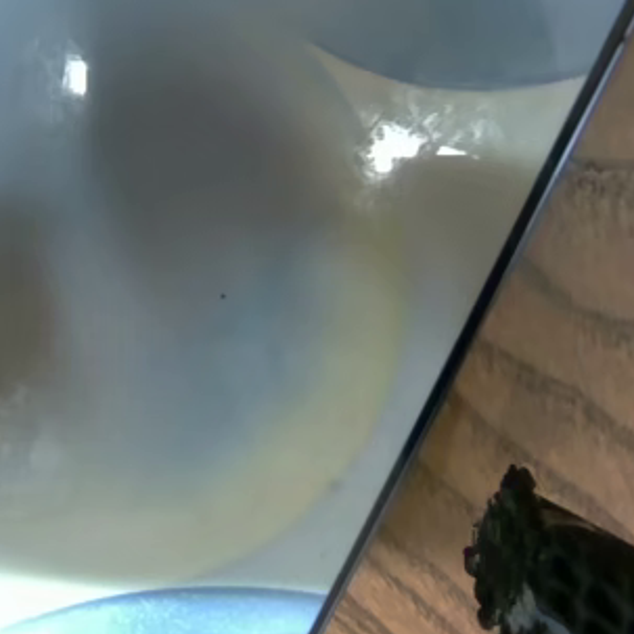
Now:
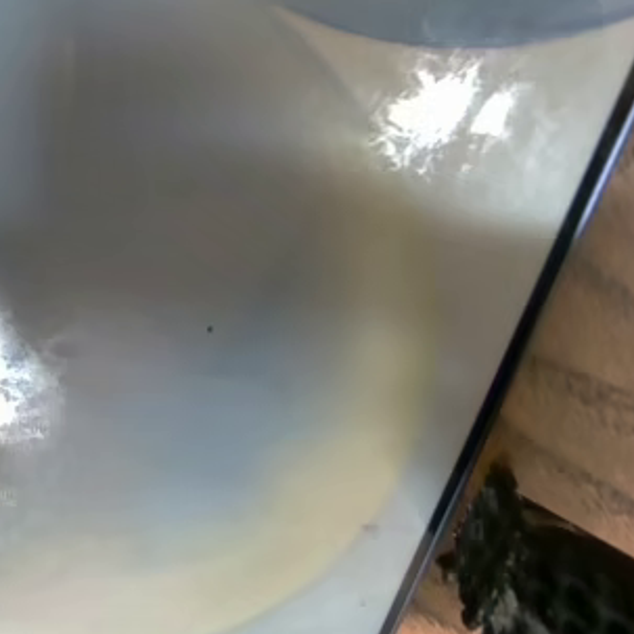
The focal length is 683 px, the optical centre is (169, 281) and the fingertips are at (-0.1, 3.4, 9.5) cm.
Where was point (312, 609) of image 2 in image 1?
[278, 559]
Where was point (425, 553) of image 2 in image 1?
[381, 509]
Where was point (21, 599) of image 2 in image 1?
[20, 535]
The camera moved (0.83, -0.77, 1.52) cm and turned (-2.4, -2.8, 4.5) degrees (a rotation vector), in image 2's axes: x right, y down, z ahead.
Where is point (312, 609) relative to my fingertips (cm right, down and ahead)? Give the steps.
Match in image 1: (278, 559)
Lens distortion: small
Corrected for the turn = (278, 559) rotated by (2.4, 2.8, -4.5) degrees = (331, 518)
Shift in y = 518 - 609 = -91 px
Pixels from centre = 518 - 281 = 237 px
Depth = (focal length × move down - pixels from centre × move ahead) / shift = (683 × (-0.77) - 237 × 1.52) / (-91) = (-525.91 - 360.24) / (-91) = -886.15 / (-91) = 9.7 cm
Right of the camera = (x - centre x) × depth / focal length = (312 - 169) × 9.7 / 683 = 2.0 cm
Down from the camera = (y - centre y) × depth / focal length = (609 - 281) × 9.7 / 683 = 4.7 cm
Offset = (right, down, depth) - fingertips = (2.0, 4.7, 9.7) - (-0.1, 3.4, 9.5) = (2.1, 1.3, 0.2) cm
Is that point where the fingertips would close? maybe
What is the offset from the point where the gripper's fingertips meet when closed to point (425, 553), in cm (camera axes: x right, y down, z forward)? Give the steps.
Match in image 1: (381, 509)
Lens distortion: small
Corrected for the turn = (381, 509) rotated by (2.4, 2.8, -4.5) degrees = (432, 463)
Shift in y = 463 - 553 = -90 px
Pixels from centre = 463 - 281 = 182 px
Depth = (focal length × move down - pixels from centre × move ahead) / shift = (683 × (-0.77) - 182 × 1.52) / (-90) = (-525.91 - 276.64) / (-90) = -802.55 / (-90) = 8.9 cm
Right of the camera = (x - centre x) × depth / focal length = (425 - 169) × 8.9 / 683 = 3.3 cm
Down from the camera = (y - centre y) × depth / focal length = (553 - 281) × 8.9 / 683 = 3.5 cm
Offset = (right, down, depth) - fingertips = (3.3, 3.5, 8.9) - (-0.1, 3.4, 9.5) = (3.4, 0.1, -0.6) cm
Is that point where the fingertips would close? maybe
